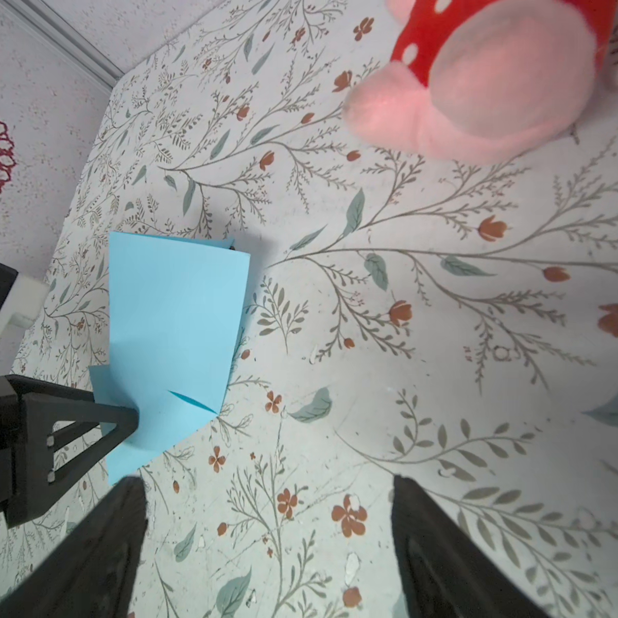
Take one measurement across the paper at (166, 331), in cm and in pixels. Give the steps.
True span: about 16.1 cm
Opposite edges: (146, 463), (181, 239)
Apparent span = sqrt((181 - 146)^2 + (463 - 239)^2) = 227 px
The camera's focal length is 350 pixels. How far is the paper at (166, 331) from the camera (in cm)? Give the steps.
Depth = focal length * true span / apparent span = 350 * 16.1 / 227 = 24.8 cm
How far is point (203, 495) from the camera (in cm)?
22.0
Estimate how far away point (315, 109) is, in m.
0.26
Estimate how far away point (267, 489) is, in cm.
19.3
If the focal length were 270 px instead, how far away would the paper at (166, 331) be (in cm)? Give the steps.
Depth = focal length * true span / apparent span = 270 * 16.1 / 227 = 19.1 cm
